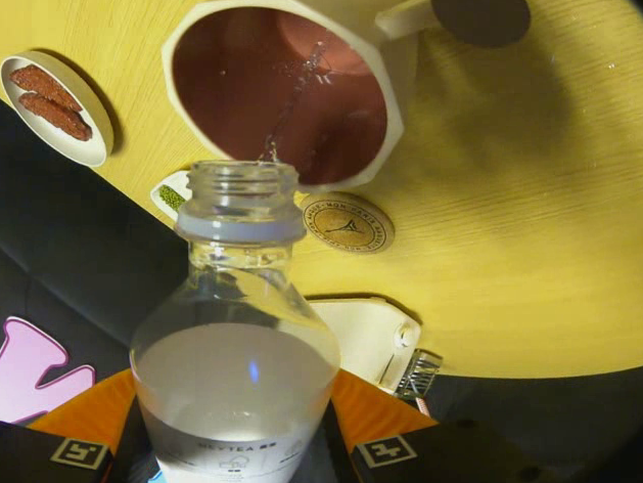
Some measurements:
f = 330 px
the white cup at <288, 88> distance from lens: 15.3 cm.
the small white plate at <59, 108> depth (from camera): 27.0 cm.
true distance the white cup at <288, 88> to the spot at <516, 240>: 22.6 cm.
